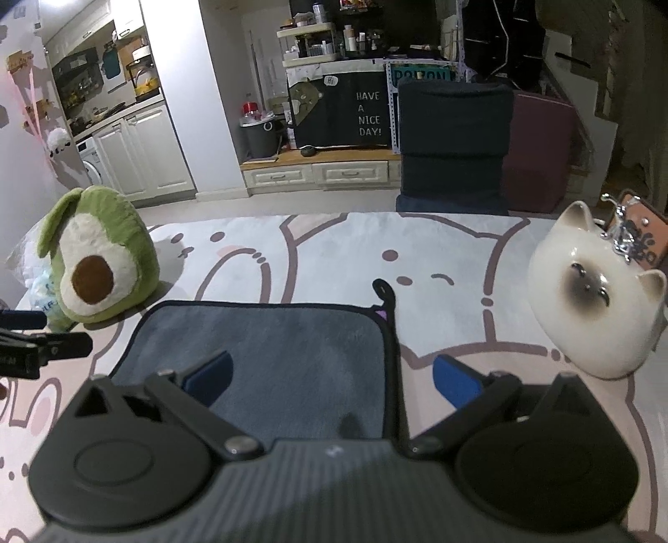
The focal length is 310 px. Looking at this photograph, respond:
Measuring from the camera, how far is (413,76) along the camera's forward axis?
55.36 inches

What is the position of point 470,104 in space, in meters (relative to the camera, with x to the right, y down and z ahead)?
(0.421, -0.550, 0.771)

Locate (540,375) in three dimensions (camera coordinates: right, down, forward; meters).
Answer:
(0.190, 0.084, 0.232)

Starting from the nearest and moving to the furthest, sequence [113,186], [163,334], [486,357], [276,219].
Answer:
[486,357] < [163,334] < [276,219] < [113,186]

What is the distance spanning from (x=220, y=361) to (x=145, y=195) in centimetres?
276.3

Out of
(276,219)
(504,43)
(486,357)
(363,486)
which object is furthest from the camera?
(504,43)

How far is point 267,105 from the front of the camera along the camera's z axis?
1.969 meters

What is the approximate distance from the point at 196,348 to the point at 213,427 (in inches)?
10.26

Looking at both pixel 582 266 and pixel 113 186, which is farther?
pixel 113 186

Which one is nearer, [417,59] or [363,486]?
[363,486]

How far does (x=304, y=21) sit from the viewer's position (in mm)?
1321

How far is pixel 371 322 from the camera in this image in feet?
0.971

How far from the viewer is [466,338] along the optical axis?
27.4cm

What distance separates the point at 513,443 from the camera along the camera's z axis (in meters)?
0.050

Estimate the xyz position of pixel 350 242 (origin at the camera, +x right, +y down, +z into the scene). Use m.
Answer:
(0.021, -0.053, 0.396)

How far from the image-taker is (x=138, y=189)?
2.205 meters

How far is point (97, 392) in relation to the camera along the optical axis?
0.228 ft

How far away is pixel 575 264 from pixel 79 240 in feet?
1.793

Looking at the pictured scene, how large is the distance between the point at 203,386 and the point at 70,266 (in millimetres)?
360

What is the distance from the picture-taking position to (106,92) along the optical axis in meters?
1.918

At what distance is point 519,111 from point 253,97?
5.782 feet

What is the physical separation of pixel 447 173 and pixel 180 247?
2.856ft

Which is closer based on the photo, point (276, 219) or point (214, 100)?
point (276, 219)
